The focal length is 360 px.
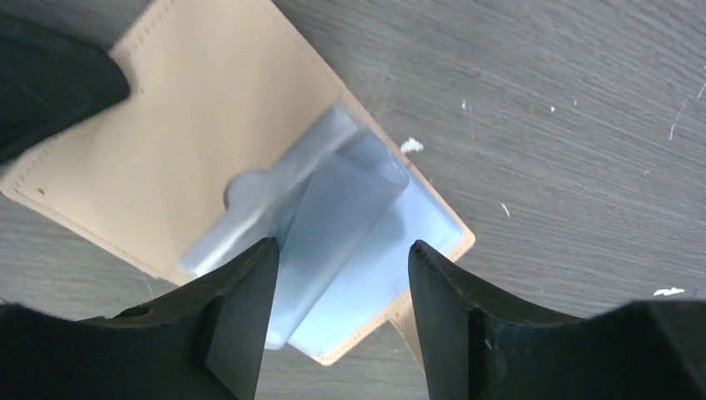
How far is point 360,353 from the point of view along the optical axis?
199 mm

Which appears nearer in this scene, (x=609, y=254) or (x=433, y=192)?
(x=433, y=192)

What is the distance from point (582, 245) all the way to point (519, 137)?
91mm

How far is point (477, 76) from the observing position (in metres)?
0.145

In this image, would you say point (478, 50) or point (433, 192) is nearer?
point (478, 50)

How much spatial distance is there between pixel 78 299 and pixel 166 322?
0.375ft

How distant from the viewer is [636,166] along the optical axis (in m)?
0.192

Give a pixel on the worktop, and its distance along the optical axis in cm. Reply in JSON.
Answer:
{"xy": [583, 125], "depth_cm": 17.0}

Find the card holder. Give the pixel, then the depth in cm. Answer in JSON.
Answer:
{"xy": [191, 125], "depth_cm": 12.3}

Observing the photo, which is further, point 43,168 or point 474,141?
point 474,141

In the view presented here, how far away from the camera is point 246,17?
11.5 cm

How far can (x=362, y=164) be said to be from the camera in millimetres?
142

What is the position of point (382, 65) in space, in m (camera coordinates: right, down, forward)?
(0.013, -0.052, 0.133)

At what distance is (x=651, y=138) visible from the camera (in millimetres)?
187

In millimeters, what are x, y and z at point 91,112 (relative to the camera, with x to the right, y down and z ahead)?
(-74, -27, 103)

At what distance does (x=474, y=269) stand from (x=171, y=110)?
0.526 ft

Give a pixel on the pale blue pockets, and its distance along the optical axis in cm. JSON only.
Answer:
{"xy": [400, 225], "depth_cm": 16.1}

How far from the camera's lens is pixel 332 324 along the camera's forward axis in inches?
6.83

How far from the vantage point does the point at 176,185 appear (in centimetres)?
13.1

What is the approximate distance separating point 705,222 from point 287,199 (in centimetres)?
27.0
